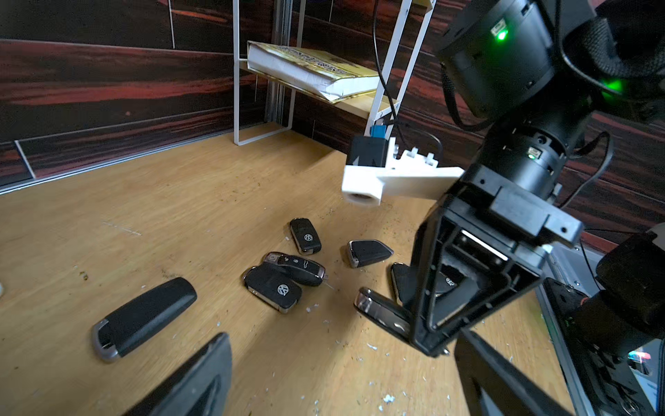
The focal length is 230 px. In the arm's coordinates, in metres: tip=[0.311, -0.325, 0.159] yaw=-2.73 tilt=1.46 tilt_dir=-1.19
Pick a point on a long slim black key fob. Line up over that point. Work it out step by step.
Long slim black key fob: pixel (144, 319)
Where the gripper would land: below the image
Error right in the image ≈ -0.150 m
Error up in the image ≈ 0.072 m
Image right, in the arm's axes = (cos(yaw), sin(yaw)) = (cos(-2.73), sin(-2.73)) = (-0.916, -0.400)
Image up, in the arm's axes = (-sin(yaw), cos(yaw)) = (0.400, -0.916)
Move = error right × image right + error up × image up = -0.150 × (-0.916, -0.400) + 0.072 × (0.400, -0.916) = (0.166, -0.006) m
Goal = tip + move = (0.311, -0.325) + (0.166, -0.006) = (0.477, -0.331) m
Length of the move = √(0.166² + (-0.006)²) = 0.166 m
Lined up already (within 0.02 m)? 0.166 ≥ 0.02, so no
